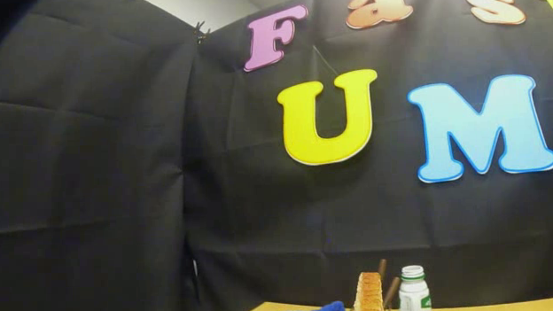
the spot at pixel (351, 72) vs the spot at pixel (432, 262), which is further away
Farther: the spot at pixel (351, 72)
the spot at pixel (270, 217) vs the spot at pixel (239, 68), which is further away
My answer is the spot at pixel (239, 68).
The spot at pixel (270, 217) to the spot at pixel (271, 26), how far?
It comes to 33.0 in.
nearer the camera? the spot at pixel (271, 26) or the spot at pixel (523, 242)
The nearer one is the spot at pixel (523, 242).
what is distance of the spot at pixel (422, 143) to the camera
26.0 in from the camera.
